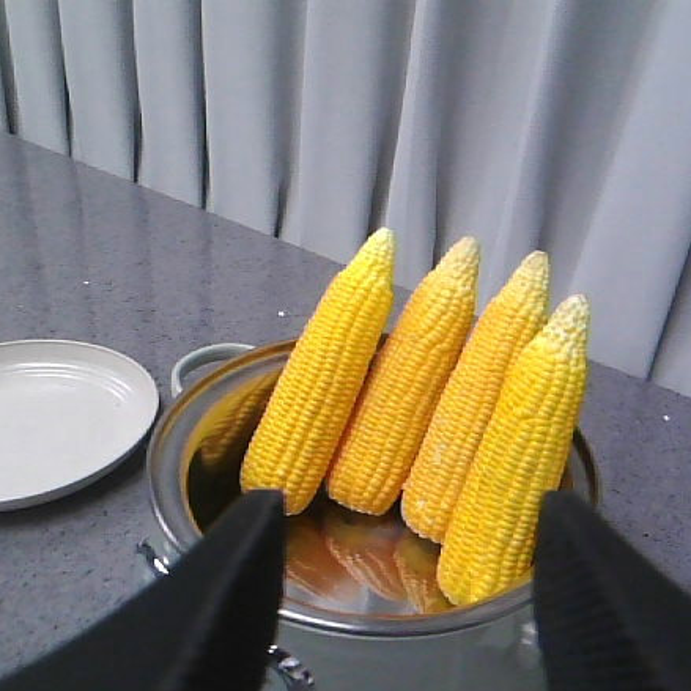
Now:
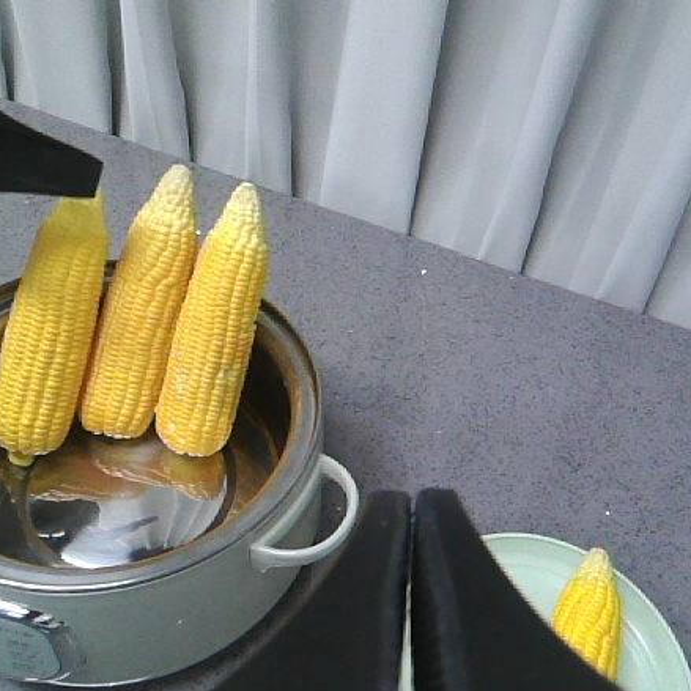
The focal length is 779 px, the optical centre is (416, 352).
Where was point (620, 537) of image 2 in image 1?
out of view
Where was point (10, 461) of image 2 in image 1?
hidden
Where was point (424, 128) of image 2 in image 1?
[681, 264]
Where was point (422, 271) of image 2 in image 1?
[665, 416]
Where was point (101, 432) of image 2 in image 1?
[346, 502]
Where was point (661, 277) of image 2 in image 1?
out of view
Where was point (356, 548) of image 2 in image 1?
on the gripper
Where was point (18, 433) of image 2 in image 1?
[270, 485]
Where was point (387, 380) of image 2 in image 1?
[633, 517]
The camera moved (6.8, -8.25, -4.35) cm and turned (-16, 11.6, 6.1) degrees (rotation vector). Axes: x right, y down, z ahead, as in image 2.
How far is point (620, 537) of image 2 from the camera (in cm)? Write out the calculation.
Match in image 1: out of view, so can't triangulate
Depth ≈ 59.5 cm
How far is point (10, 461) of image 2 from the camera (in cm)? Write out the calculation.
Match in image 1: hidden, so can't triangulate
Depth ≈ 48.6 cm
